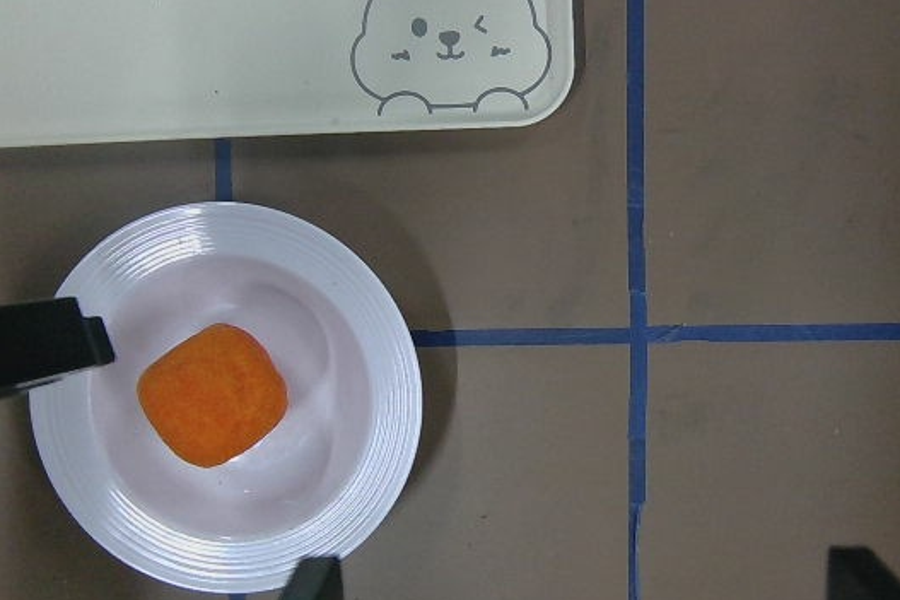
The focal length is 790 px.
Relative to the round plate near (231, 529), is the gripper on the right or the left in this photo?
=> right
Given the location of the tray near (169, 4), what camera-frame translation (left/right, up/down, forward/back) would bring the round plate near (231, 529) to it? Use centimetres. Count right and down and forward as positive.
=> [-3.2, -30.6, -1.0]
